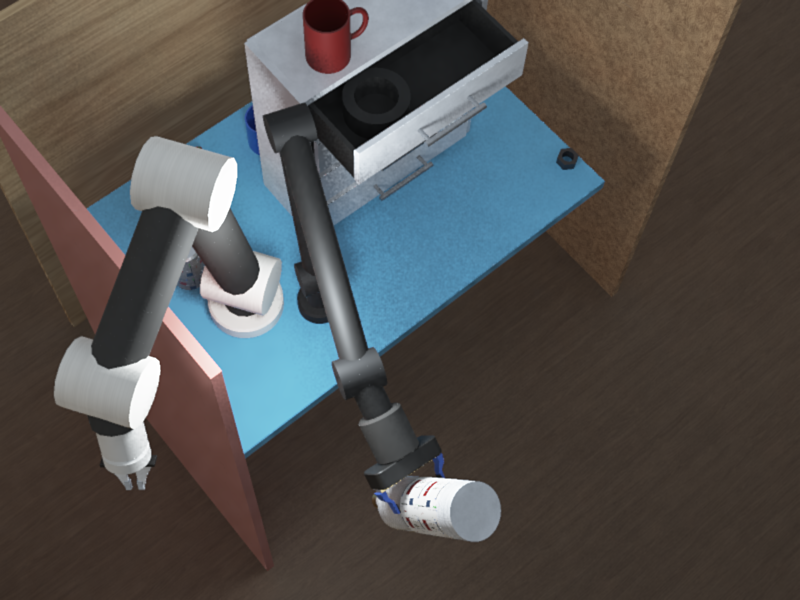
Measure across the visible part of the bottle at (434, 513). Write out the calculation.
Physical size ≈ 8.4 cm
Opposite edges: (432, 534), (440, 478)
Apparent size = √((440 − 432)² + (534 − 478)²) = 57 px
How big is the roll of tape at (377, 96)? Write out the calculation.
Physical size ≈ 12.2 cm
Opposite edges: (344, 119), (403, 80)
Apparent size = √((403 − 344)² + (119 − 80)²) = 71 px
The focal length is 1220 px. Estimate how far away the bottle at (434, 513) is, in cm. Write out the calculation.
Distance from the camera = focal length × physical size ÷ apparent size = 1220 × 8.4 ÷ 57 = 179.8 cm
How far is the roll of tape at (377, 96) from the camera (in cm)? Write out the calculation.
Distance from the camera = focal length × physical size ÷ apparent size = 1220 × 12.2 ÷ 71 = 209.6 cm
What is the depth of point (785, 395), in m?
3.130
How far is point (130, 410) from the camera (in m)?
1.733
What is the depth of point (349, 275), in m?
2.348
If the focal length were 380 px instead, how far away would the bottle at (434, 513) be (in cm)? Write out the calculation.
Distance from the camera = focal length × physical size ÷ apparent size = 380 × 8.4 ÷ 57 = 56.0 cm
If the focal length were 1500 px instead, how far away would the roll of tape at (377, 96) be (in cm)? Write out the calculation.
Distance from the camera = focal length × physical size ÷ apparent size = 1500 × 12.2 ÷ 71 = 257.7 cm
